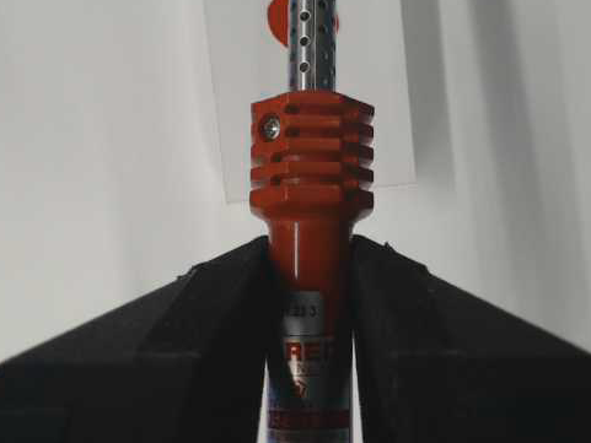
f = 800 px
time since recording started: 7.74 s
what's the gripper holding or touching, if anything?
it's holding a red-handled tool with a perforated metal tube, which looks like a soldering iron.

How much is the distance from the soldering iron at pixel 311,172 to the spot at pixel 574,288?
around 14.3 centimeters

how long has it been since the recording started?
it's been 7.74 s since the recording started.

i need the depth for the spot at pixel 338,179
around 14.8 centimeters

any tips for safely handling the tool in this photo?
keep clear of the metal end, it may be hot

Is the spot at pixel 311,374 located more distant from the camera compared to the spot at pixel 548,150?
no

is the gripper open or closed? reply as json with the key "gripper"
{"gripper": "closed"}

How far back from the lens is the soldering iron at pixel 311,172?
around 14.6 centimeters

